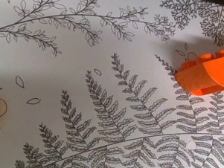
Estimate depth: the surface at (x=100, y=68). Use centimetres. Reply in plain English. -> From the viewpoint of this photo, the surface at (x=100, y=68) is 17.1 cm away.
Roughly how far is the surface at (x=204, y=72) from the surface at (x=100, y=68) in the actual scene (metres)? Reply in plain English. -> The estimated distance from the surface at (x=100, y=68) to the surface at (x=204, y=72) is 0.060 m.
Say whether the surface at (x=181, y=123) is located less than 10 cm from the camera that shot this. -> no
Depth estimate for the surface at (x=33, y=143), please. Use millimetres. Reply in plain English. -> Seen from the camera, the surface at (x=33, y=143) lies at a depth of 152 mm.
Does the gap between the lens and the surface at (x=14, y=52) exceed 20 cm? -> no
